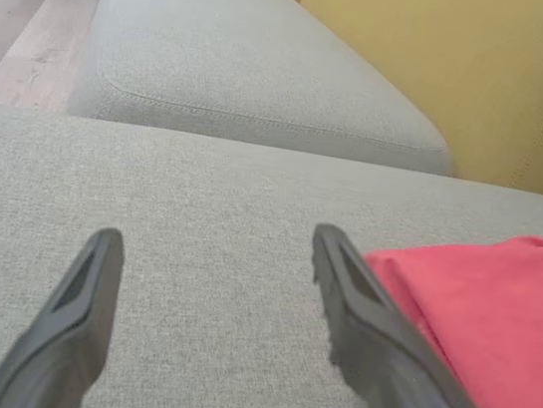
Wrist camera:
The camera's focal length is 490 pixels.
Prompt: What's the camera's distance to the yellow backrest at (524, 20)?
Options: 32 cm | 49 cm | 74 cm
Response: 74 cm

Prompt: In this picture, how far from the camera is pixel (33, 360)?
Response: 7 cm

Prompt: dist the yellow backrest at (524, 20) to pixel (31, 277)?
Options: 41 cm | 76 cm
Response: 76 cm

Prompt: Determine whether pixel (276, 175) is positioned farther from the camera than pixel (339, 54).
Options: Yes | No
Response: No

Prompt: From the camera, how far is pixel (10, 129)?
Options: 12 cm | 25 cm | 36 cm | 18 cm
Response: 36 cm

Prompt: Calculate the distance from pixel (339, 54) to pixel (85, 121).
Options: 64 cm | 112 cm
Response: 64 cm

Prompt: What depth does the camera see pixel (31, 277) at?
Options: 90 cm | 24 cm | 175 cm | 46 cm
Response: 24 cm

